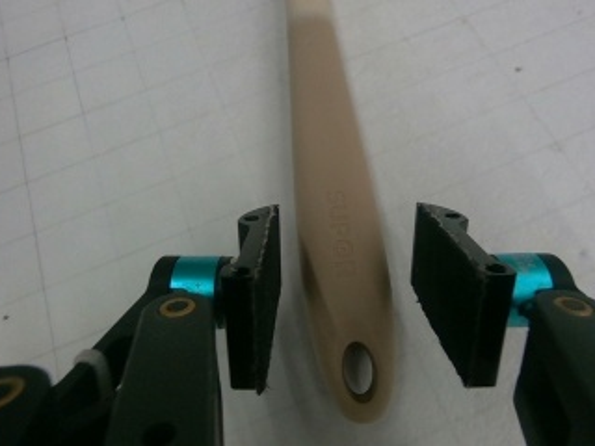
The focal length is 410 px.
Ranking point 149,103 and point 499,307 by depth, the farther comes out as point 149,103.
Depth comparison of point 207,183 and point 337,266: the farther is point 207,183.
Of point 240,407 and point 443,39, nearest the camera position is point 240,407.
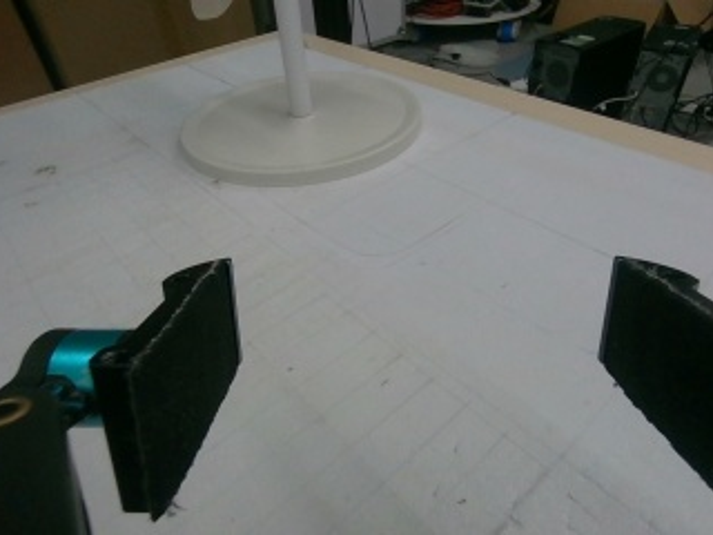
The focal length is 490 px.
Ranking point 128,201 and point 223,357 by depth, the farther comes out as point 128,201.
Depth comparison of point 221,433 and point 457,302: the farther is point 457,302.
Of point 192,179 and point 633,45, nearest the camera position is point 192,179.
